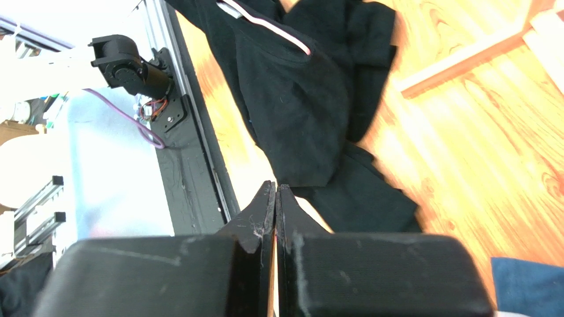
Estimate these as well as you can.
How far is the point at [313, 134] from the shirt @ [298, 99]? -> 0.050 meters.
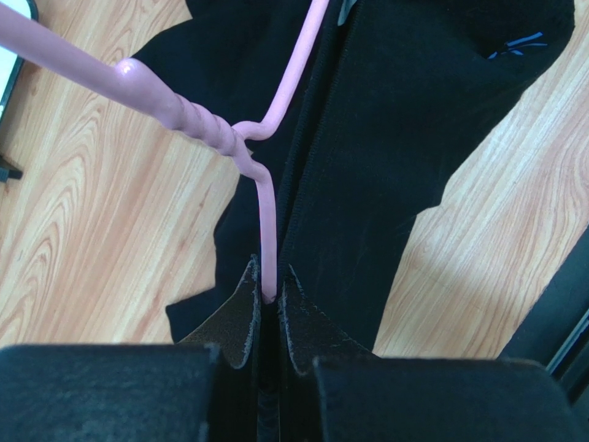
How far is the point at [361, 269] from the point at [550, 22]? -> 0.200 meters.
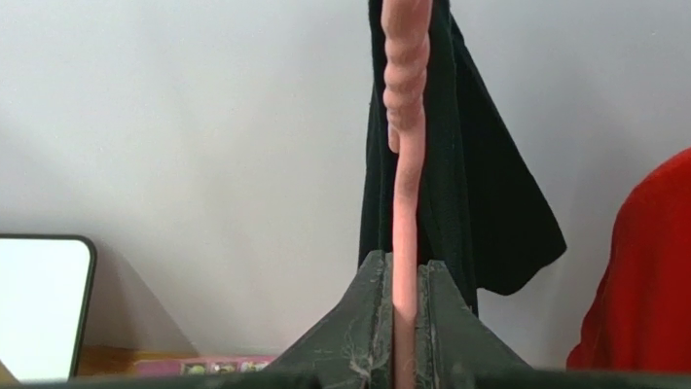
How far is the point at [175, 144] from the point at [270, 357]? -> 0.289 meters.
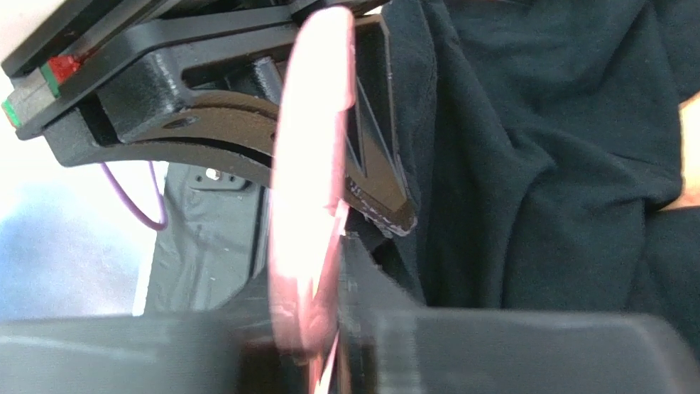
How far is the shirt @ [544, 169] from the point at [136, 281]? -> 0.389 meters.
